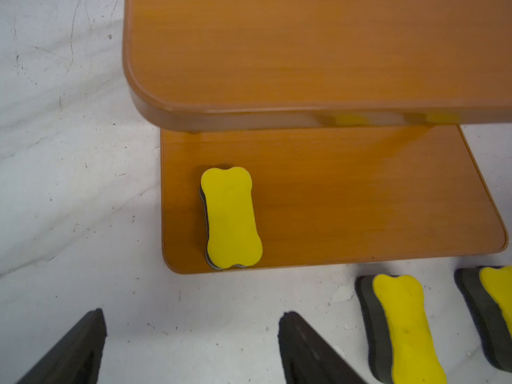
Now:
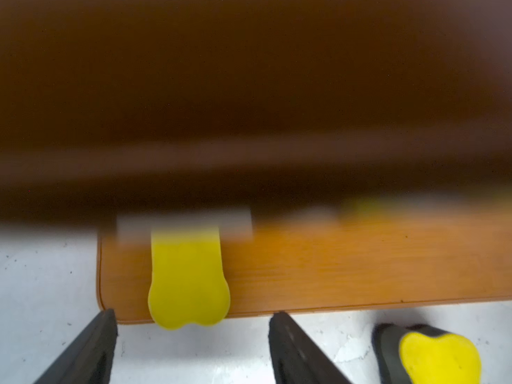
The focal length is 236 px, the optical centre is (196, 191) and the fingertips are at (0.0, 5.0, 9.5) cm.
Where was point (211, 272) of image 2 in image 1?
[248, 231]
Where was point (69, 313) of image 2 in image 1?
[137, 270]
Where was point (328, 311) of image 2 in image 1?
[324, 265]
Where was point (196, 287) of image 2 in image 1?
[238, 242]
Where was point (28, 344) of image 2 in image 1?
[105, 294]
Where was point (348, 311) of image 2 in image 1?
[337, 264]
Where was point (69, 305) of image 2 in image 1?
[137, 264]
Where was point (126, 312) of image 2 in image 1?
[184, 265]
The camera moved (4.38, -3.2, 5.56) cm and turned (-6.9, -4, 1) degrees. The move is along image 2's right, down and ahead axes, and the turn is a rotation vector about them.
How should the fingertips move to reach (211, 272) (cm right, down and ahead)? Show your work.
In image 1: (248, 231)
Lens distortion: small
Without the rotation = (248, 231) rotated by (6.9, 4, -1) degrees = (265, 202)
Parallax in y = 202 − 272 = -70 px
Pixels from centre = 202 − 191 = 11 px
Depth = (focal length × move down − pixels from centre × move ahead) / parallax = (236 × (-3.2) − 11 × 5.56) / (-70) = (-755.2 − 61.16) / (-70) = -816.36 / (-70) = 11.7 cm
Right of the camera ≈ 0.8 cm
Down from the camera ≈ 3.8 cm
Offset = (right, down, depth) − fingertips = (0.8, 3.8, 11.7) − (0.0, 5.0, 9.5) = (0.8, -1.2, 2.2) cm
Between the fingers? no
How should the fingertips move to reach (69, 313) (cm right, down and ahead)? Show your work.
In image 1: (137, 270)
Lens distortion: small
Without the rotation = (137, 270) rotated by (6.9, 4, -1) degrees = (157, 239)
Parallax in x = 157 − 69 = 88 px
Pixels from centre = 157 − 196 = -39 px
Depth = (focal length × move right − pixels from centre × move ahead) / parallax = (236 × 4.38 − (-39) × 5.56) / 88 = (1033.68 − (-216.84)) / 88 = 1250.52 / 88 = 14.2 cm
Right of the camera ≈ -7.6 cm
Down from the camera ≈ 6.9 cm
Offset = (right, down, depth) − fingertips = (-7.6, 6.9, 14.2) − (0.0, 5.0, 9.5) = (-7.6, 1.9, 4.7) cm
Between the fingers? no
